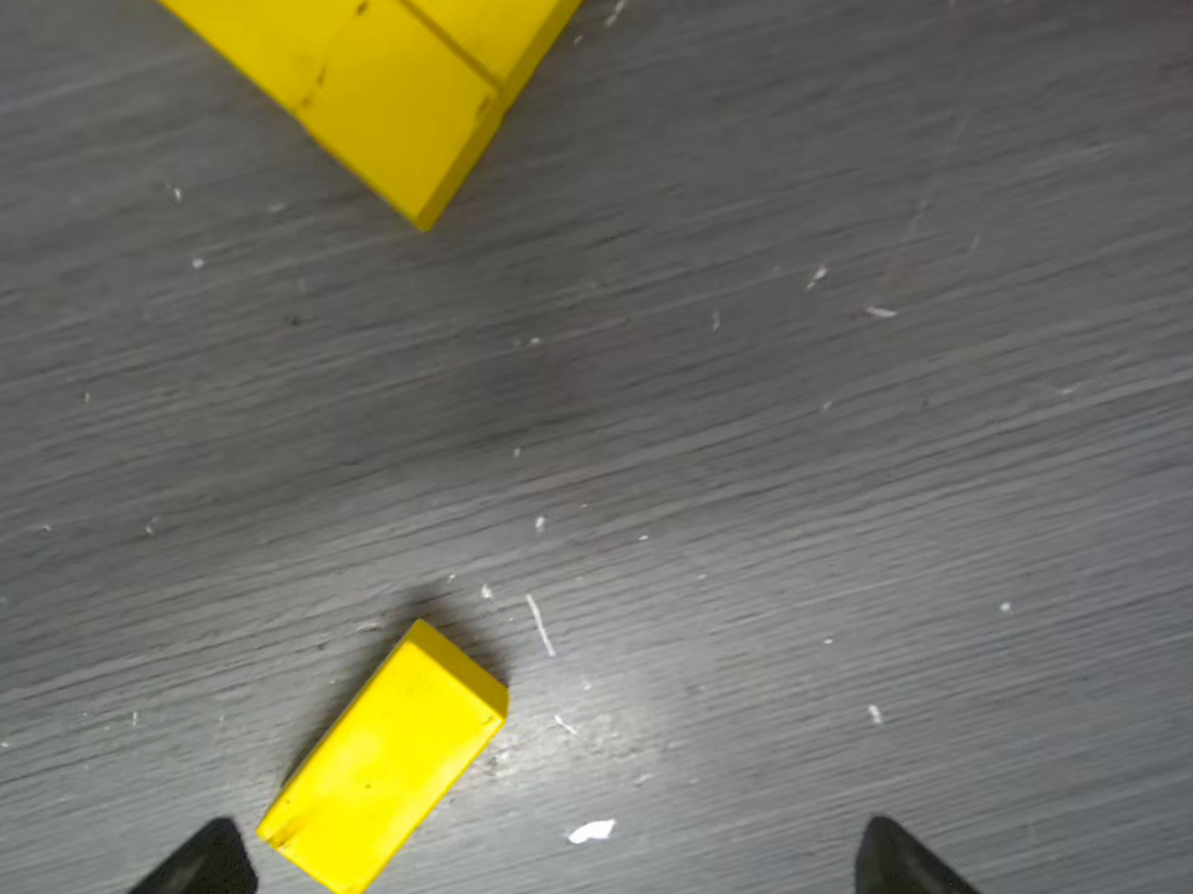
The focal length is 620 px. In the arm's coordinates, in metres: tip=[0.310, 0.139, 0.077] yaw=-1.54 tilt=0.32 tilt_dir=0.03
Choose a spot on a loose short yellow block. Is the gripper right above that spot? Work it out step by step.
Loose short yellow block: pixel (385, 762)
Going straight down, the gripper lands at: (571, 666)
Gap right in the picture ~ -0.044 m
Gap up in the picture ~ -0.016 m
Picture right, in the arm's axes = (cos(yaw), sin(yaw)) = (cos(-1.54), sin(-1.54)) = (0.031, -1.000)
Picture up, in the arm's axes = (-sin(yaw), cos(yaw)) = (1.000, 0.031)
Move = gap right * picture right + gap up * picture up = -0.044 * (0.031, -1.000) + (-0.016) * (1.000, 0.031) = (-0.017, 0.044) m
New position = tip + move = (0.310, 0.139) + (-0.017, 0.044) = (0.293, 0.183) m
Distance to move = sqrt((-0.017)**2 + 0.044**2) = 0.047 m
Lined up (within 0.02 m)? 0.047 >= 0.02, so no
